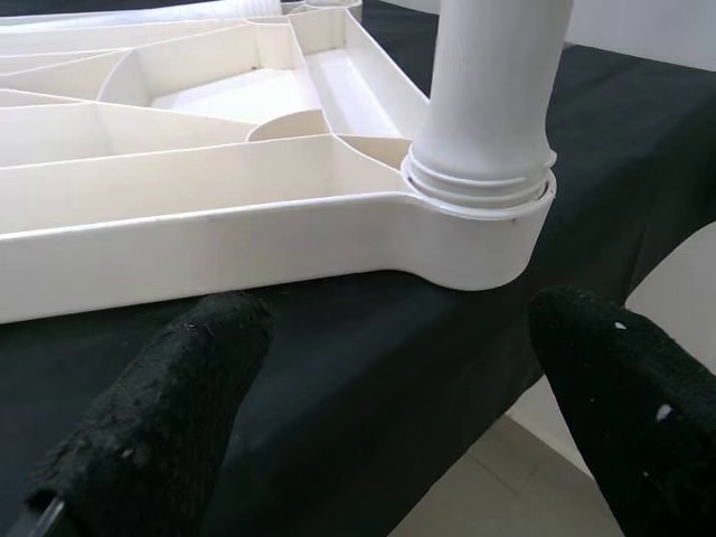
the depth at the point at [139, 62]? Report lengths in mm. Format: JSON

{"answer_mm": 249}

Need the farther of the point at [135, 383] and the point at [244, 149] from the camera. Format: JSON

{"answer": "point at [244, 149]"}

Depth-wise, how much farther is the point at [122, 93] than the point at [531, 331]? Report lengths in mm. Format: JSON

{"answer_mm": 111}

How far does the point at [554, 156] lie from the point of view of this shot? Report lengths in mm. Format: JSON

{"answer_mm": 116}

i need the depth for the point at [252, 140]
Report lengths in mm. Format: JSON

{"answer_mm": 152}

